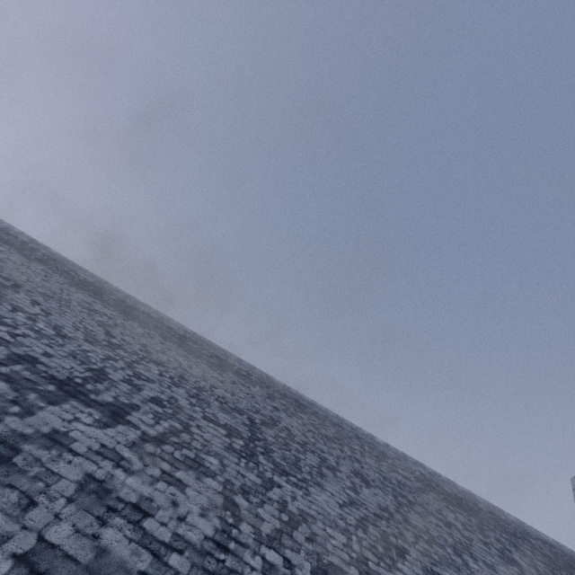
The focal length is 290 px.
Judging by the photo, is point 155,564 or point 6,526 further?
point 155,564

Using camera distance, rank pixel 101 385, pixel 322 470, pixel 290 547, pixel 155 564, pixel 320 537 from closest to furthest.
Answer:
pixel 155 564, pixel 290 547, pixel 320 537, pixel 101 385, pixel 322 470

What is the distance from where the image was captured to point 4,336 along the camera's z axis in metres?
5.59

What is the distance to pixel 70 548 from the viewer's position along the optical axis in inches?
121

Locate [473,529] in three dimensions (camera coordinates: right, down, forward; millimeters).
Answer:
(4865, 6349, 7539)

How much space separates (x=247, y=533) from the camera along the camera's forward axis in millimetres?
4230

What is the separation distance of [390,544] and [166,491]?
4383mm

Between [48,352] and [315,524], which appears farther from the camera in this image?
[48,352]

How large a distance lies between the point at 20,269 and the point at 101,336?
3.99m

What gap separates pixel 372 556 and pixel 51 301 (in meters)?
9.42

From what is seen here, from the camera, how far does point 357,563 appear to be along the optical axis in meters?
4.70

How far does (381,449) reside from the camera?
9398 millimetres

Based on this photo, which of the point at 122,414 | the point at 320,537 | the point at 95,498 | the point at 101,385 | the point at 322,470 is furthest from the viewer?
the point at 322,470

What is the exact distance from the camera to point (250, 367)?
33.0 feet

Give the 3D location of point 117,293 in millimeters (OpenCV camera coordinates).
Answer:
(-6098, 209, 10297)

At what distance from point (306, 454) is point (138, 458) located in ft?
13.1

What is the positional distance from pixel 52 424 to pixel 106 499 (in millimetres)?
1497

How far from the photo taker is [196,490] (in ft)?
14.6

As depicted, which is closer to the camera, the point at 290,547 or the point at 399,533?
the point at 290,547

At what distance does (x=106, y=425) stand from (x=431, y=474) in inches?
387

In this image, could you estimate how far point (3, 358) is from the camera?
16.5ft

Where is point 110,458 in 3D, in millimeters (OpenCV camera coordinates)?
(-2613, 2521, 4234)

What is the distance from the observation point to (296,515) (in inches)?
197
